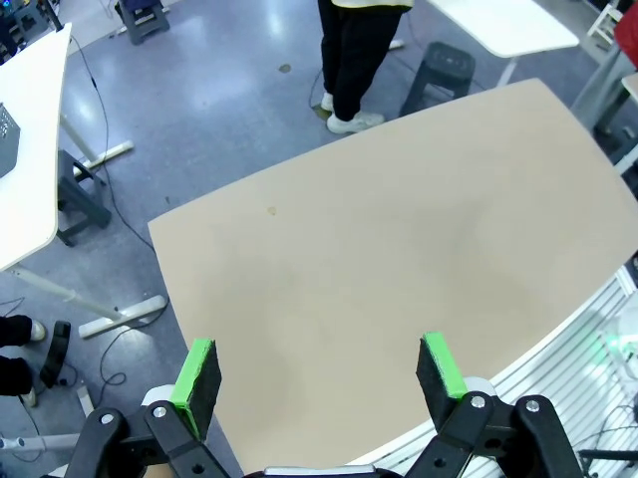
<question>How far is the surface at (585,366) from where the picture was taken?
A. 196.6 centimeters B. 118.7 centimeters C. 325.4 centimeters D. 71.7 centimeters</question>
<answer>D</answer>
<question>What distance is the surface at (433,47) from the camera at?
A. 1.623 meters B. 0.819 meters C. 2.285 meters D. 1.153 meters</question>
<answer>A</answer>
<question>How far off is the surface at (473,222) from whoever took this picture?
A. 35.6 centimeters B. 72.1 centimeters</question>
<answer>B</answer>
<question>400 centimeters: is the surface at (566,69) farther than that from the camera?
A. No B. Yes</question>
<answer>A</answer>
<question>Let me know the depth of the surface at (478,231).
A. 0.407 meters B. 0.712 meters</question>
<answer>B</answer>
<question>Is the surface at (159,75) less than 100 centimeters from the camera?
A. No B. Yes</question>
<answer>A</answer>
